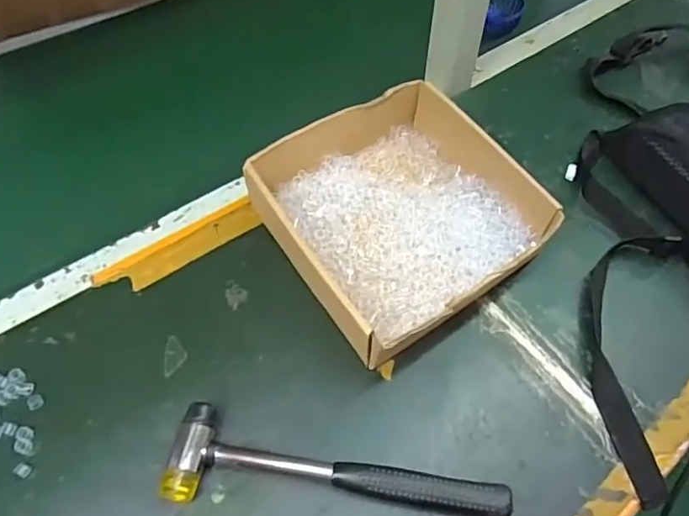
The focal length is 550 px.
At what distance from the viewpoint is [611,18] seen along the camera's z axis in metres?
0.68

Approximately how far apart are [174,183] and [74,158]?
13.8 centimetres

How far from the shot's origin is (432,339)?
0.46 meters

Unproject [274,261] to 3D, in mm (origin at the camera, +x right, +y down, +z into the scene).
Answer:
(-61, 2, 502)

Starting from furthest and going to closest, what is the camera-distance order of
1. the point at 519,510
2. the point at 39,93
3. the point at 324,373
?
the point at 39,93 > the point at 324,373 > the point at 519,510

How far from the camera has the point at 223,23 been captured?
0.82m

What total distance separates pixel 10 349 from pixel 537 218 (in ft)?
1.44

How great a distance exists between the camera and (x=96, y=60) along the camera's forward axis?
0.76 m

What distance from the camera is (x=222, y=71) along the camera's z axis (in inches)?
33.39

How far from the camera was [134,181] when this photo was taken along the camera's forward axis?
0.85m

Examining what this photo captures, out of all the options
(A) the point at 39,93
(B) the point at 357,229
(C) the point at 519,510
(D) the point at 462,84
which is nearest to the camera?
(C) the point at 519,510

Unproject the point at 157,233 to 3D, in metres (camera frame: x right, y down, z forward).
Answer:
(-0.169, -0.024, 0.524)

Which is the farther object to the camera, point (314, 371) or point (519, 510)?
point (314, 371)

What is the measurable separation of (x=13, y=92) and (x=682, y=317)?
2.684ft

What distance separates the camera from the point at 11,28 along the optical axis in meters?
0.64

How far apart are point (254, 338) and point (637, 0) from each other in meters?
0.68

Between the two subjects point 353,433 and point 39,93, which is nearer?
point 353,433

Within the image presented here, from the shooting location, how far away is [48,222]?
2.670 feet

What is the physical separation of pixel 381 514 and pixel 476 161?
0.31 meters

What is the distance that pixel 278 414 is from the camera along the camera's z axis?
43.7 centimetres

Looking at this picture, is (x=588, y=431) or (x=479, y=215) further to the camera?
(x=479, y=215)

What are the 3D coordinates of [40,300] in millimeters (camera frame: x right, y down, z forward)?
(-250, 34, 489)

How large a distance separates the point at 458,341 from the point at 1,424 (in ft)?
1.13
